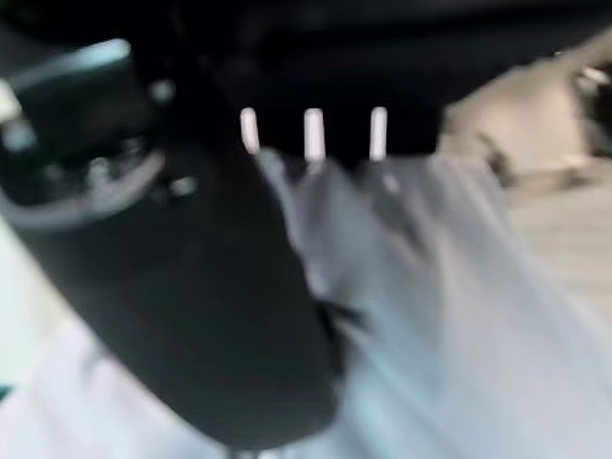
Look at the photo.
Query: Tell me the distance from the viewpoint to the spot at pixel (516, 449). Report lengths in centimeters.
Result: 9
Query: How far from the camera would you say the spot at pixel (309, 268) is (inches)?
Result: 4
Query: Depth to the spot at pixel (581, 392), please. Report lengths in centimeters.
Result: 10
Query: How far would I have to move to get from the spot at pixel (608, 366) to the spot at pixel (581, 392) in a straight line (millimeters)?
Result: 14
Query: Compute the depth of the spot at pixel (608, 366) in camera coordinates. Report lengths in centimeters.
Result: 10
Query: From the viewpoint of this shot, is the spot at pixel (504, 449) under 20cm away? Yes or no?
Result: yes
